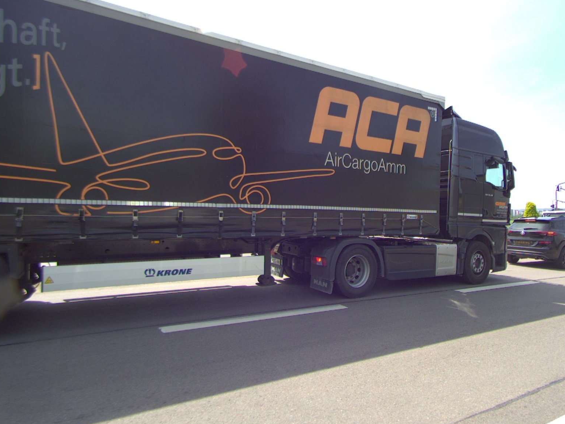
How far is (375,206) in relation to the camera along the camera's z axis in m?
6.77

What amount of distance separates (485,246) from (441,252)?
1.83 meters

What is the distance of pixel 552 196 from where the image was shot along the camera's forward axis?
34314mm

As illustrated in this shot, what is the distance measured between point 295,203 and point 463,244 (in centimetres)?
444

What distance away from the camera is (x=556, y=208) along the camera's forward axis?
94.5 ft

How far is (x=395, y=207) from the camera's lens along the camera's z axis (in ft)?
23.0

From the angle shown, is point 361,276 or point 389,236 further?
point 389,236

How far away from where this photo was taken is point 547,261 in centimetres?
1225

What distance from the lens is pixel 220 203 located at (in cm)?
533

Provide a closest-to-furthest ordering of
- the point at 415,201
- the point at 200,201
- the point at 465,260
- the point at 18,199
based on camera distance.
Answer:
the point at 18,199
the point at 200,201
the point at 415,201
the point at 465,260

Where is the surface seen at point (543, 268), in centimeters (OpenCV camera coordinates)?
(795, 164, 1051)

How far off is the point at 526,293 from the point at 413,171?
3250mm

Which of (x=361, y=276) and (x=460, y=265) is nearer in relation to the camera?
(x=361, y=276)

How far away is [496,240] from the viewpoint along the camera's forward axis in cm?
856

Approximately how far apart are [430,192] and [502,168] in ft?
9.00

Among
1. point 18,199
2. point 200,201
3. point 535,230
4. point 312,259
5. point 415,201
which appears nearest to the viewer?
point 18,199

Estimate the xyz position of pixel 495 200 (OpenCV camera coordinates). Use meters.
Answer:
(5.24, -0.26, 8.58)

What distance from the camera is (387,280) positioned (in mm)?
8101

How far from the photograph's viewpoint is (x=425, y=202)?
734cm

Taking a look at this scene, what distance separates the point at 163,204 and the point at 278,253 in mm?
3373

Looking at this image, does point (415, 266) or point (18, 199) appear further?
point (415, 266)

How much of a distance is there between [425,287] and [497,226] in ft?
8.99

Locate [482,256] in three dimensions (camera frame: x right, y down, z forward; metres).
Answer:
(4.78, 1.02, 8.35)
